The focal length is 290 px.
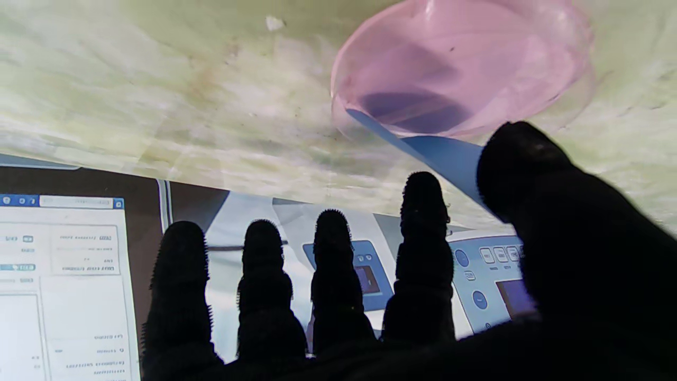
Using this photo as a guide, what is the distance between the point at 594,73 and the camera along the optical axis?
0.320ft

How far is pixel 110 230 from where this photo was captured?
336 mm

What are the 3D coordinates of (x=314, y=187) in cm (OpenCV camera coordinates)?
(-2.1, -0.3, 28.1)

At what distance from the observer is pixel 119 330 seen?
1.046ft

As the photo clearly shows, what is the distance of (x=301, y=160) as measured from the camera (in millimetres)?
206

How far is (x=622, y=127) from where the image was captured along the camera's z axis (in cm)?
13.0

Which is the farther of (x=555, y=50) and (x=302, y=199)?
(x=302, y=199)

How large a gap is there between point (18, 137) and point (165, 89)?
6.93 inches

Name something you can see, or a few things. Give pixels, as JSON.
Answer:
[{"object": "clear pink culture dish", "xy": [460, 69]}, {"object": "blue filter paper", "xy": [449, 159]}]

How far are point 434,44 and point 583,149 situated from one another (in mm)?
124

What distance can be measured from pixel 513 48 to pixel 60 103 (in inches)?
8.30

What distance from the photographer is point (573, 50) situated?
87 millimetres

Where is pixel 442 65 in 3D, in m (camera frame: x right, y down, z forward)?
(0.036, -0.043, 0.098)

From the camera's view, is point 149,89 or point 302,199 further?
point 302,199

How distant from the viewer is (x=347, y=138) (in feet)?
0.542

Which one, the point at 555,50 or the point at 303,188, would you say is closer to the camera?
the point at 555,50

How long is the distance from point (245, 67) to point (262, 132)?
5.8 cm

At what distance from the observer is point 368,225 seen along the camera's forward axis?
0.445 m
